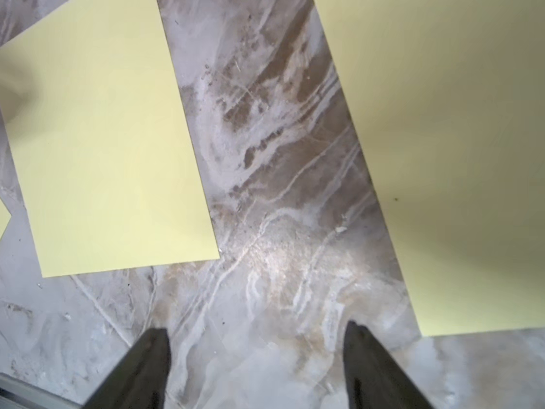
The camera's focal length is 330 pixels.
Which way and how far, horizontally and vertically, to line the fingers up with the yellow sheet located at x=525, y=1 (metres)?
=> Slide 0.083 m right and 0.083 m up.
Estimate the camera's range to the yellow sheet located at x=525, y=1. Use metres.
=> I'd estimate 0.103 m.
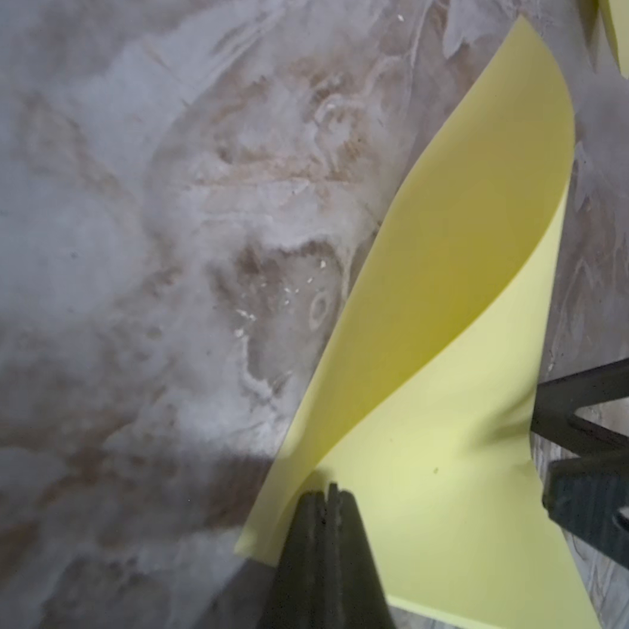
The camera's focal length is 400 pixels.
Which way and how far, horizontally and vertically, to line the fingers up with the yellow paper located at x=411, y=421 (metres)?
=> Slide 0.022 m right and 0.009 m up.
Estimate the camera's range to the yellow paper located at x=411, y=421. Use metres.
=> I'd estimate 0.105 m.
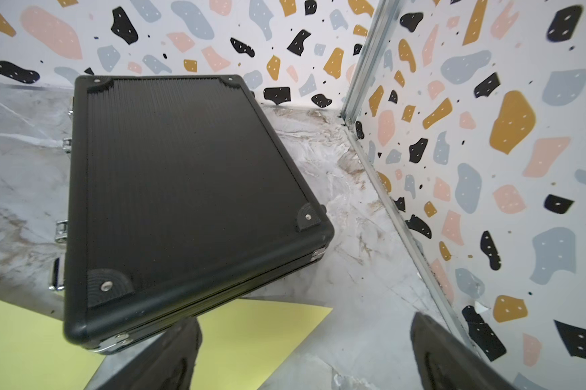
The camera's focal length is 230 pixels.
Which way and how far, horizontally and vertically, to line the fingers up with the yellow paper located at x=40, y=368 (metres)?
=> Slide 0.192 m left and 0.085 m down.
Estimate the camera's range to the case. Use metres.
=> I'd estimate 0.198 m.
